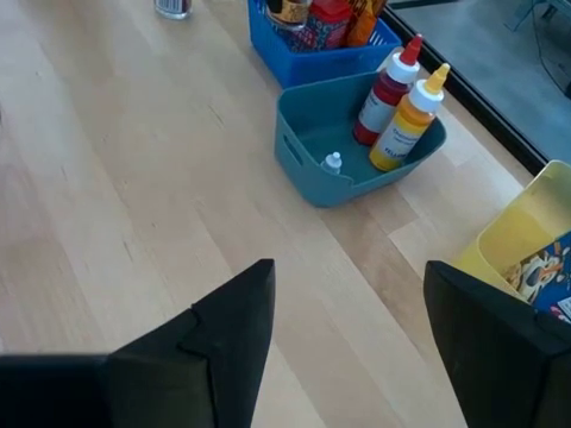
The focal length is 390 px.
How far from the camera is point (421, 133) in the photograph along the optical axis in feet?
1.140

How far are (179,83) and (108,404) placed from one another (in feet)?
1.316

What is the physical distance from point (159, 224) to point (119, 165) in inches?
2.55

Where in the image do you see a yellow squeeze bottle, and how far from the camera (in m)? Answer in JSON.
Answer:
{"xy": [408, 117], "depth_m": 0.335}

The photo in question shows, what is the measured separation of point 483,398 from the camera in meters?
0.074

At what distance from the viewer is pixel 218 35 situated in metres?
0.456

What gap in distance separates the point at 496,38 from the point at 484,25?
0.503 feet

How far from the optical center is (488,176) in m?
0.428

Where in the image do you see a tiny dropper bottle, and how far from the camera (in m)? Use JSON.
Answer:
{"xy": [332, 165], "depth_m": 0.324}

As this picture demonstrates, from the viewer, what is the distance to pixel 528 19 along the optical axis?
9.196ft

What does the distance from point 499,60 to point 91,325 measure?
111.76 inches

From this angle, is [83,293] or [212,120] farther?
[212,120]

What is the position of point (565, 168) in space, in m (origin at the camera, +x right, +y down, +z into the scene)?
(0.280, -0.046, 0.362)

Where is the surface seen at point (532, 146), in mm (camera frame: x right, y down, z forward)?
(308, -84, 454)

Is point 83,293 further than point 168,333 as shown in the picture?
Yes

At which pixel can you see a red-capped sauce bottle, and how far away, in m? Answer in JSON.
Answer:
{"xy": [389, 87], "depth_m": 0.348}

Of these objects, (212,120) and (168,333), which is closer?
(168,333)

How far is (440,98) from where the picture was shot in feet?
1.043

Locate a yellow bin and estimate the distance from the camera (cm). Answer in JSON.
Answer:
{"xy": [535, 226], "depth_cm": 38.9}

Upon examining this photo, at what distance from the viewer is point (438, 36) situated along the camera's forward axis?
238.1 cm

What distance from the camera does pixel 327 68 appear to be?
16.41 inches
